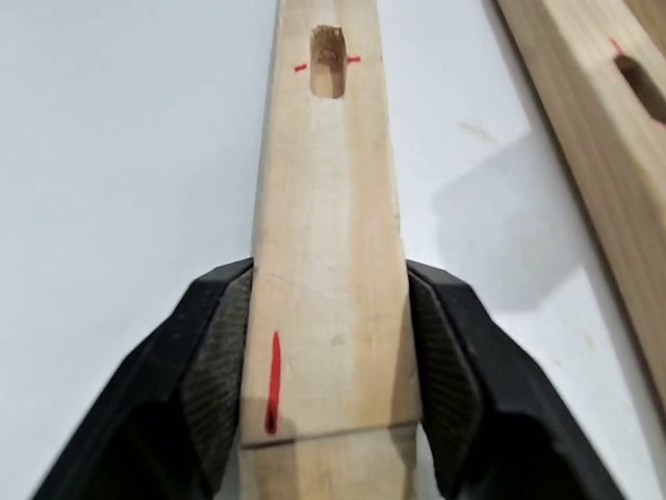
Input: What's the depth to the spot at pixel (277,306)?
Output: 3.2 inches
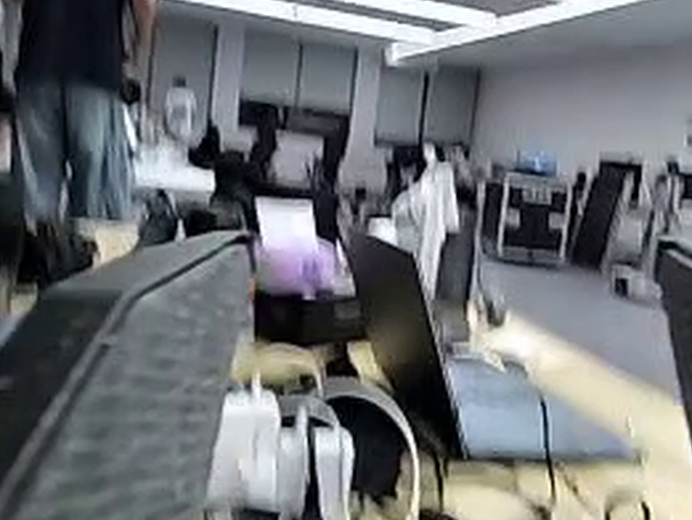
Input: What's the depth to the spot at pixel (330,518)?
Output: 24.7 inches
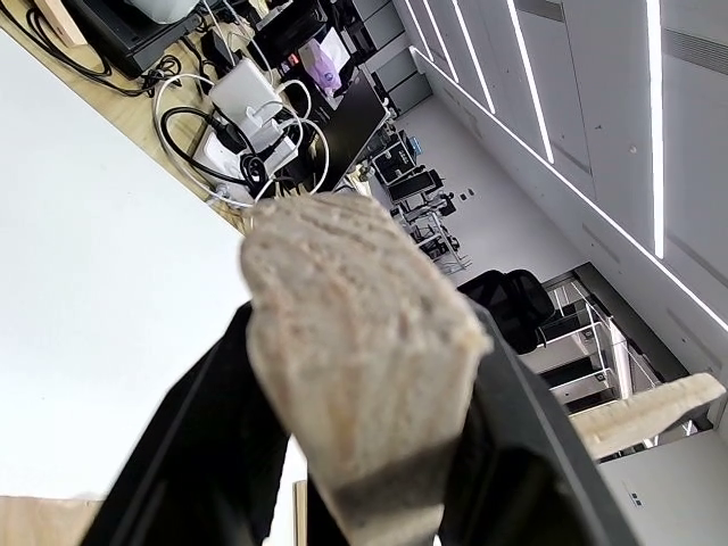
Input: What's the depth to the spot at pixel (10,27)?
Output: 10.9 inches
